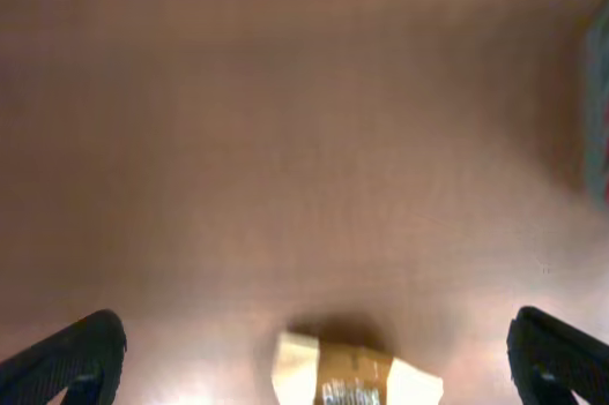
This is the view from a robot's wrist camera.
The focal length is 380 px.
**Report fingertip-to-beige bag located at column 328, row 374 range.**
That's about 27.8 cm.

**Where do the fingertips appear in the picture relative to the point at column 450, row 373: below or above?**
In the picture, the fingertips are above the point at column 450, row 373.

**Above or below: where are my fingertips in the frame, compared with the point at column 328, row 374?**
In the frame, the fingertips are above the point at column 328, row 374.

